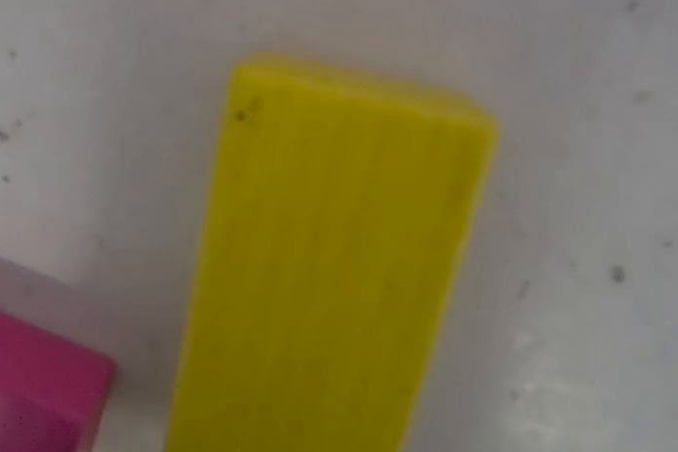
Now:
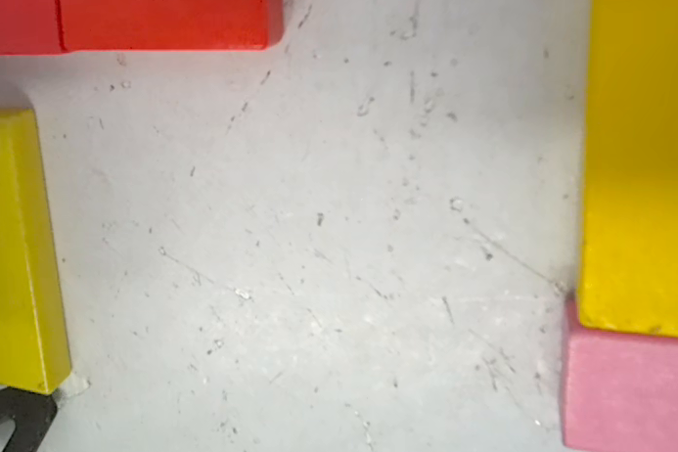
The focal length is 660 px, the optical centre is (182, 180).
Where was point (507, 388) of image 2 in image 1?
out of view
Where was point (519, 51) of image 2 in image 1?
out of view
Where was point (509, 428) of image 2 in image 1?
out of view
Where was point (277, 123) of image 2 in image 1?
out of view
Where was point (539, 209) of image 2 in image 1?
out of view
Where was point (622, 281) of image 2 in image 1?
out of view
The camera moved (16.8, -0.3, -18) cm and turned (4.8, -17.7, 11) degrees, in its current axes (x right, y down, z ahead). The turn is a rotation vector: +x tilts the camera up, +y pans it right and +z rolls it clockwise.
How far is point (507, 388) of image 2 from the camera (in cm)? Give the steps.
Match in image 1: out of view, so can't triangulate
Depth ≈ 17.0 cm
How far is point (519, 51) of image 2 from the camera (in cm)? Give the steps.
Match in image 1: out of view, so can't triangulate
Depth ≈ 14.8 cm
